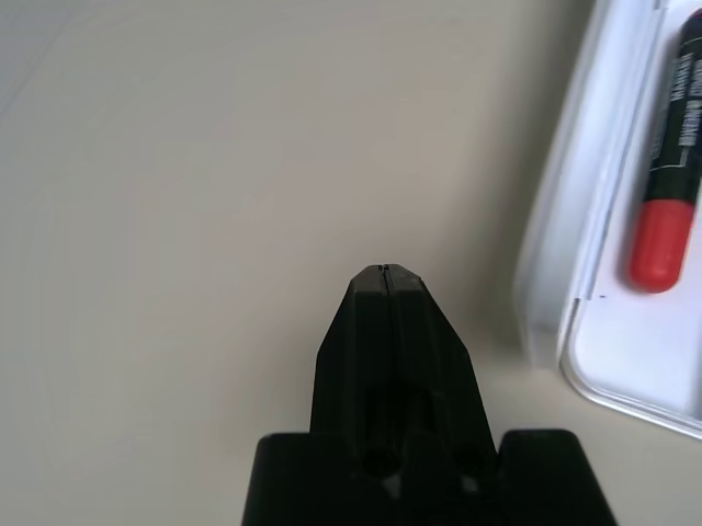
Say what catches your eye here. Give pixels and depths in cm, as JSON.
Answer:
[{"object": "marker", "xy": [667, 164], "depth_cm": 16.2}]

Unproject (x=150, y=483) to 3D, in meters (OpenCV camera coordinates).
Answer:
(-0.088, 0.095, 0.186)

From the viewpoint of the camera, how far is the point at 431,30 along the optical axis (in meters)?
0.231

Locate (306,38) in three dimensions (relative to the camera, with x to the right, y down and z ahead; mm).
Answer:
(-28, -134, 253)

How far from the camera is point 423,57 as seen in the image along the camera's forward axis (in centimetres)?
22.5

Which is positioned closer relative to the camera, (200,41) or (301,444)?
(301,444)

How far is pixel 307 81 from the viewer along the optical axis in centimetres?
24.1

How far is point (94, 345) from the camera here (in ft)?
0.717

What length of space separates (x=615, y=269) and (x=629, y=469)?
70 millimetres

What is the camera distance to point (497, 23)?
222mm

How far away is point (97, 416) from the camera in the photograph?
204 millimetres

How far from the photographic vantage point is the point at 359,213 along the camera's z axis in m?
0.204

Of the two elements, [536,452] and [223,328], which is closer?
[536,452]

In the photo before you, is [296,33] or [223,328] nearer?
[223,328]

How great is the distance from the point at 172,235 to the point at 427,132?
0.142m

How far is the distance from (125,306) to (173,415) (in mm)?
66

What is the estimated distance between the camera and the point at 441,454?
60mm

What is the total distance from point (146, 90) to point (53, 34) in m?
0.129
